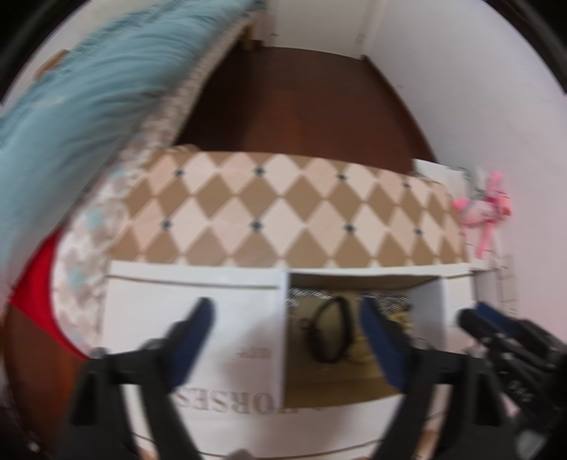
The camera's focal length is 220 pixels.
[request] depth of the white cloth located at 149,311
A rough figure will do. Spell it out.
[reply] Nine inches.
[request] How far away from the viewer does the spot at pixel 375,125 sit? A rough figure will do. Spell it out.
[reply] Forty-two inches.
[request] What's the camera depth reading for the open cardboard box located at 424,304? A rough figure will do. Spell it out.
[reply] Eight inches.
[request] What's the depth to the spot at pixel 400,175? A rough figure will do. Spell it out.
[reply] Thirteen inches.
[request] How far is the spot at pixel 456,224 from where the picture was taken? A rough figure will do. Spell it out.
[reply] Twelve inches.
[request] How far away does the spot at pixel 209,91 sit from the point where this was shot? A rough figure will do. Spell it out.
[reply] Forty-one inches.
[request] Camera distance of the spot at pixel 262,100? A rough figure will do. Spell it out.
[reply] Forty-one inches.
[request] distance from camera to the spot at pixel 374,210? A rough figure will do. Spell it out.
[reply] Twelve inches.
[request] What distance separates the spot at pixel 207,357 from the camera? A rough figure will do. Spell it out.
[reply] Eight inches.
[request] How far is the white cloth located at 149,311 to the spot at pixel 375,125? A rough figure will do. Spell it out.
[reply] Fifty-three inches.
